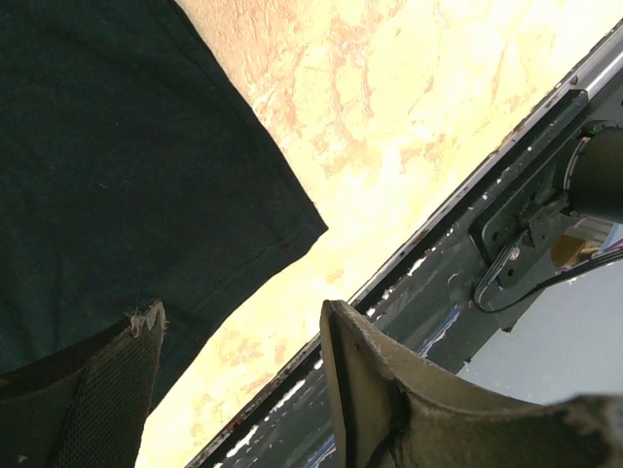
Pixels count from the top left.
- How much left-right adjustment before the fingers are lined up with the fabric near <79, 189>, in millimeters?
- Left by 72mm.
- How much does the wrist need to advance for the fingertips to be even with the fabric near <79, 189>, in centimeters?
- 5.0cm.
